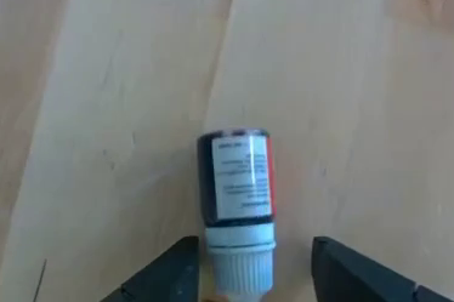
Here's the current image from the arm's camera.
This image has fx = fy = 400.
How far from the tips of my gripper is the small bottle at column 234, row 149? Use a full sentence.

Measured at the fingertips, my distance to the small bottle at column 234, row 149 is 34 mm.

